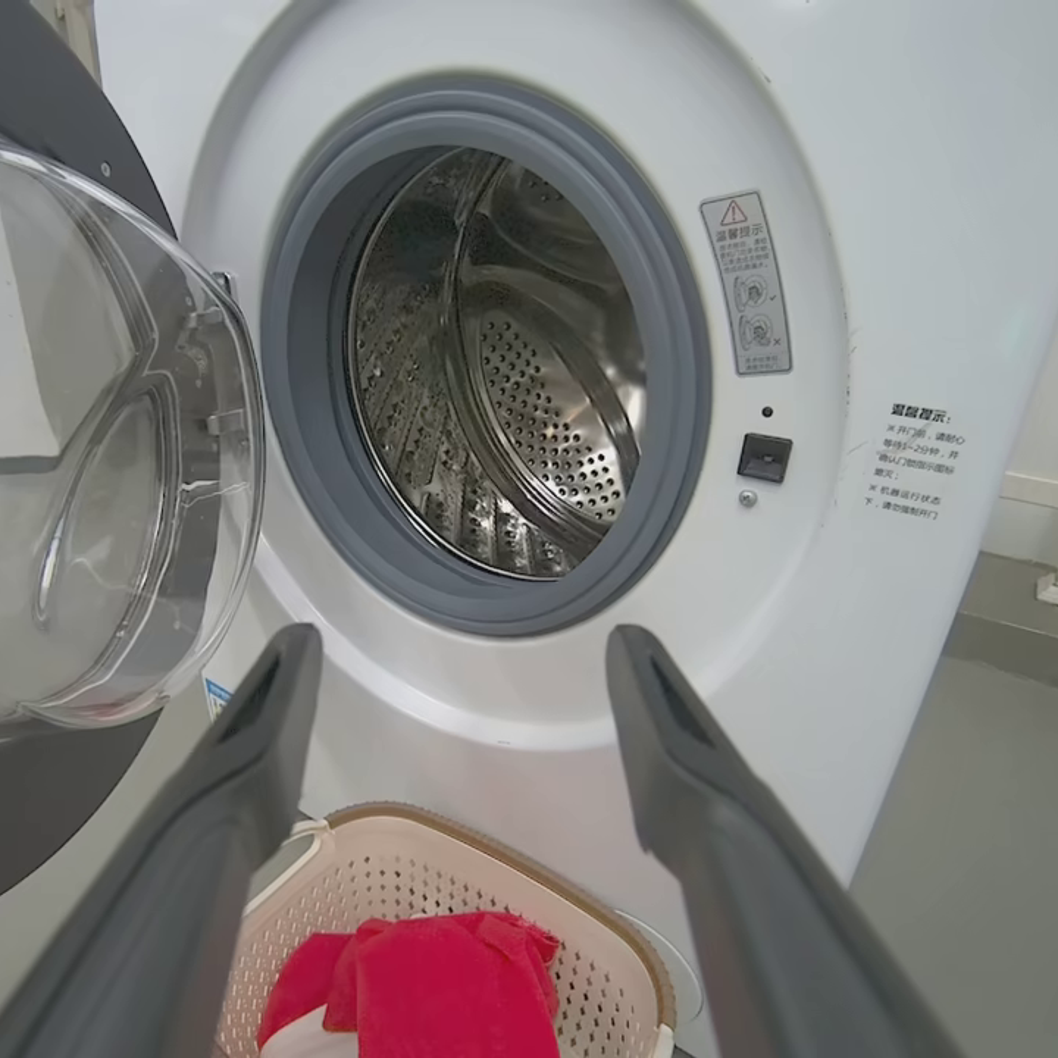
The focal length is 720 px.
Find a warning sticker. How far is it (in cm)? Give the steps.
Position in the image: (731, 215)
Edges: (730, 195), (768, 371)
Size in pixels = √((768 - 730)² + (371 - 195)²) = 180 px
Actual size ≈ 8.5 cm
Depth = focal length · actual size / size in pixels = 720 · 8.5 / 180 = 34.0 cm
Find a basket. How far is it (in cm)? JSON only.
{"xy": [398, 864], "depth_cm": 62.7}
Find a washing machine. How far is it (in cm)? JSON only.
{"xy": [463, 332], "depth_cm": 89.6}
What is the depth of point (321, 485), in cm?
59.2
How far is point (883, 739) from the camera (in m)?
0.37
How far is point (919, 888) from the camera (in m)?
0.72
